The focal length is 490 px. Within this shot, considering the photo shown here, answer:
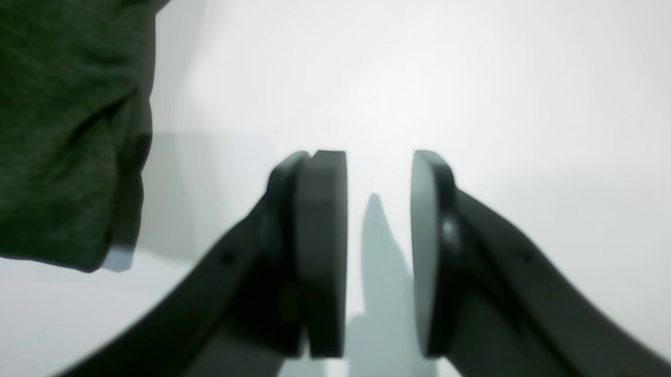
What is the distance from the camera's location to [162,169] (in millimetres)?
172

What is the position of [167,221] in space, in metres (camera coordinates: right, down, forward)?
(-0.055, 0.011, 0.173)

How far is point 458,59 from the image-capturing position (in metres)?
0.165

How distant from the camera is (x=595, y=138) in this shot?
16.4cm

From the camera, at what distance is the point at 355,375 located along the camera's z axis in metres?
0.173

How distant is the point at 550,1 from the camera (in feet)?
0.534

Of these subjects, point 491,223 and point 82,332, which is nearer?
point 491,223

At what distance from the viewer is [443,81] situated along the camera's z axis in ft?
0.544

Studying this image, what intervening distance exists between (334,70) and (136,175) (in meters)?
0.074

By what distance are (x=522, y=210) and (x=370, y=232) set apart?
0.055 metres

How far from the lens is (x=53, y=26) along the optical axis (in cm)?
14.4

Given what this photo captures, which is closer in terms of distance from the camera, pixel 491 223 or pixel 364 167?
pixel 491 223

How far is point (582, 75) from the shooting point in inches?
6.44

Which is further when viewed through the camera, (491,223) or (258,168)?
(258,168)

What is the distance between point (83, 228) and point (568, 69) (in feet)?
0.528

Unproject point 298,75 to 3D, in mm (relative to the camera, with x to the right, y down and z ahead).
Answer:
(-11, -37, 168)

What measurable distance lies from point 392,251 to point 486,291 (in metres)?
0.094

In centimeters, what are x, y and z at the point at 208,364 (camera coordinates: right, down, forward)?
(-1.6, 2.3, 6.5)

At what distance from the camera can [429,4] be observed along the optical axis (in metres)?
0.165

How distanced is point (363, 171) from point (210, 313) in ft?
0.346
